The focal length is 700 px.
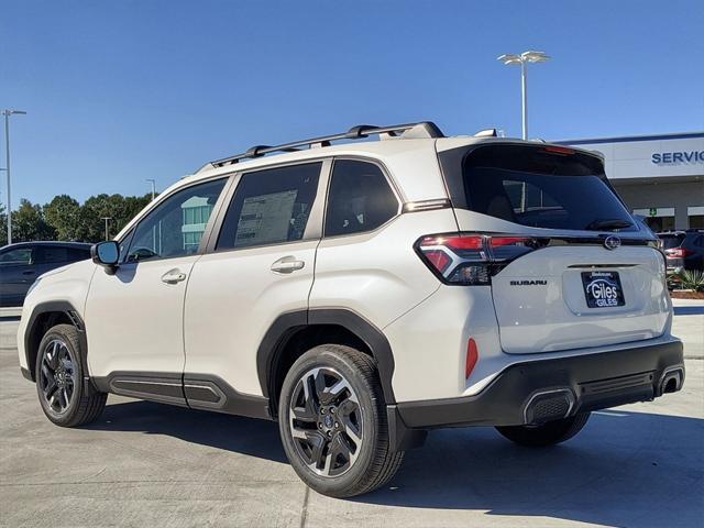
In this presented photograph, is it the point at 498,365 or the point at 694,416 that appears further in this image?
the point at 694,416

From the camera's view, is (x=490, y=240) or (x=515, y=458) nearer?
(x=490, y=240)

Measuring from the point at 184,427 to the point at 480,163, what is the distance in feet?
11.4

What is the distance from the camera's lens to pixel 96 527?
11.8ft

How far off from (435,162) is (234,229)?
155 centimetres

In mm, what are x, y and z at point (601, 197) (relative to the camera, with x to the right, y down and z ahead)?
(1503, -401, 4250)

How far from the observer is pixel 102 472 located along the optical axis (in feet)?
14.9

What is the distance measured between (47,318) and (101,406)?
3.22ft

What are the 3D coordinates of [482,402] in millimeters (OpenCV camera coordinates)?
(622, 659, 3361)

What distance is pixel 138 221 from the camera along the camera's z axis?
17.7 ft

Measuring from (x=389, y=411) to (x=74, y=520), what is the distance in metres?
1.76

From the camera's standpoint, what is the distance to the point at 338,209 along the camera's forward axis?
162 inches

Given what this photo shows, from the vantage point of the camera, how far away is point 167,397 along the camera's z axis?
483 cm

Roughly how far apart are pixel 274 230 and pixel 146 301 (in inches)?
46.6

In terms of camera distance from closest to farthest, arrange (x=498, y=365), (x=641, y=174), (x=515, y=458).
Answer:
(x=498, y=365), (x=515, y=458), (x=641, y=174)

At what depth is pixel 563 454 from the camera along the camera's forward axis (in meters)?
4.89

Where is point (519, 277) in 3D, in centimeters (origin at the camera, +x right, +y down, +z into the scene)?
(83, 7, 349)

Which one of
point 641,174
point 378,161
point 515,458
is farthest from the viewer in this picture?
point 641,174

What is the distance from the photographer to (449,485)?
4238 millimetres

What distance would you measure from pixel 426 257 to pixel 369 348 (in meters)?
0.66

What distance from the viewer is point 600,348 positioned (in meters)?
3.75

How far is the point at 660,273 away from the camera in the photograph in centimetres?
429

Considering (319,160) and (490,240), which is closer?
(490,240)
